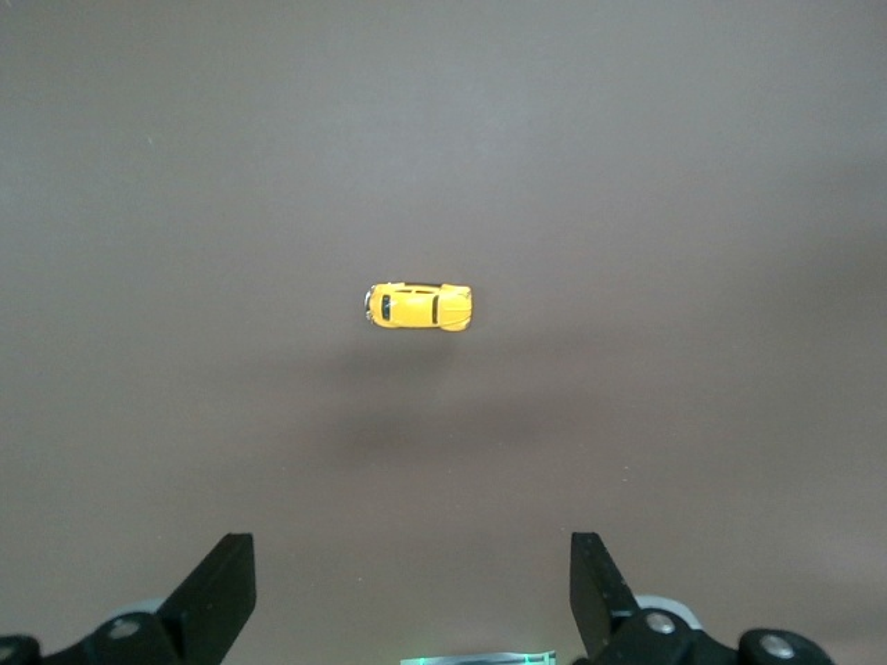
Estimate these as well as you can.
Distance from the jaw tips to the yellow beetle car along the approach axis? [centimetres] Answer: Roughly 38 cm ahead of the tips.
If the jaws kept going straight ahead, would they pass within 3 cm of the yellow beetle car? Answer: No
